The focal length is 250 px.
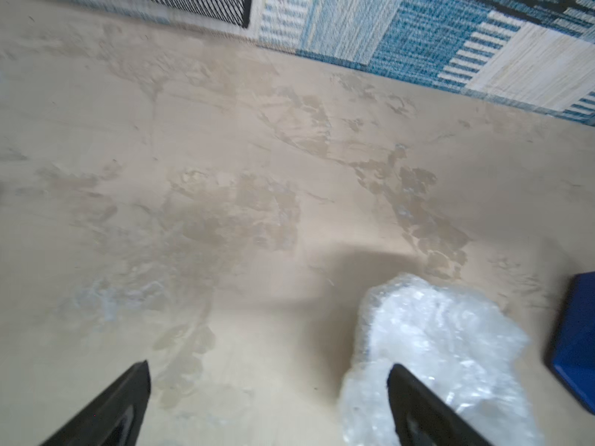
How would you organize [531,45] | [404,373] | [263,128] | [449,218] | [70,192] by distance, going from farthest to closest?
[531,45]
[449,218]
[263,128]
[70,192]
[404,373]

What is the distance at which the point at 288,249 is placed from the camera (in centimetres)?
24.7

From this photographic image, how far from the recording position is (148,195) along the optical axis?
22.2 cm

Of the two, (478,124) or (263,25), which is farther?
(478,124)

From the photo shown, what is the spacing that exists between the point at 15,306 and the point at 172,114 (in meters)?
0.20

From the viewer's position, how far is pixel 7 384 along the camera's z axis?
0.503ft

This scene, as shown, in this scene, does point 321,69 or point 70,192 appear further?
point 321,69

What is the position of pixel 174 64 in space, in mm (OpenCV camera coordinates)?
(-147, -176, 280)

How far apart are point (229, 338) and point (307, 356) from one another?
0.07 metres

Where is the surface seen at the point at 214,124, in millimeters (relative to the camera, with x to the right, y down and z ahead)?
(-94, -103, 269)

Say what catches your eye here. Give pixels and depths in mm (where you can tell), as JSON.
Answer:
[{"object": "black mesh rack", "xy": [196, 6]}, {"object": "patterned wall", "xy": [466, 50], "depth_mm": 446}]

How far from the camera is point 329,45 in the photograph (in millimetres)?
377

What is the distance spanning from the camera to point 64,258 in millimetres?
185

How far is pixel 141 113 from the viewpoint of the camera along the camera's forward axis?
0.809 ft

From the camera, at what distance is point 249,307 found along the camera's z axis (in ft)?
0.71

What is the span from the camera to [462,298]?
222 mm

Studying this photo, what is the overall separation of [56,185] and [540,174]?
61.8cm
